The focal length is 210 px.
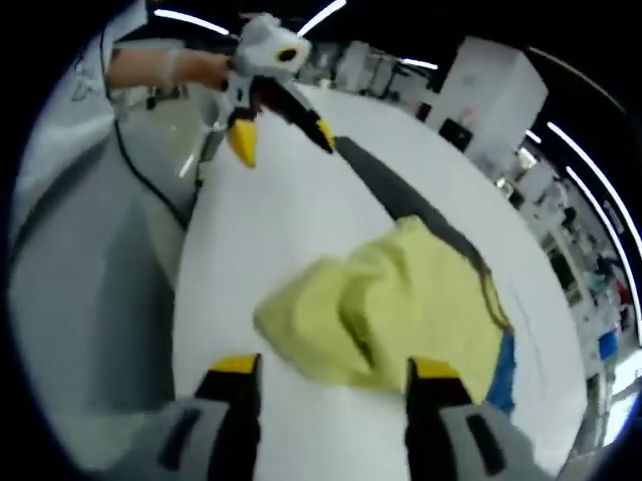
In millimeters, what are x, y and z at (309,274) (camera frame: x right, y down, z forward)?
(-19, 14, 196)

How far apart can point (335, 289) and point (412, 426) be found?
13.1 cm

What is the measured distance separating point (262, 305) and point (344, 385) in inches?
4.28

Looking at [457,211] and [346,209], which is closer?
[346,209]

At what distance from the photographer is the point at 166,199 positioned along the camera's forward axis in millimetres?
191

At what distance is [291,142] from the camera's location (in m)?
0.418

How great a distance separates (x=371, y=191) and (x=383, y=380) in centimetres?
31.0

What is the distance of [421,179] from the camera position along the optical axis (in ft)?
1.589

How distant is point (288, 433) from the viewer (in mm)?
129

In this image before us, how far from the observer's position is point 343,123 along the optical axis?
24.15 inches

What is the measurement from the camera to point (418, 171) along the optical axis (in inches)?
20.28

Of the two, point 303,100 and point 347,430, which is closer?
point 347,430

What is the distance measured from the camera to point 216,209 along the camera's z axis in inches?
9.76

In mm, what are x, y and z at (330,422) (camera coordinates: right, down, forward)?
(0, 143, 143)

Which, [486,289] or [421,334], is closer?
[421,334]

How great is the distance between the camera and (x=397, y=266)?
0.831 ft

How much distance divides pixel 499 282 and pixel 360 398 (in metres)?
0.371
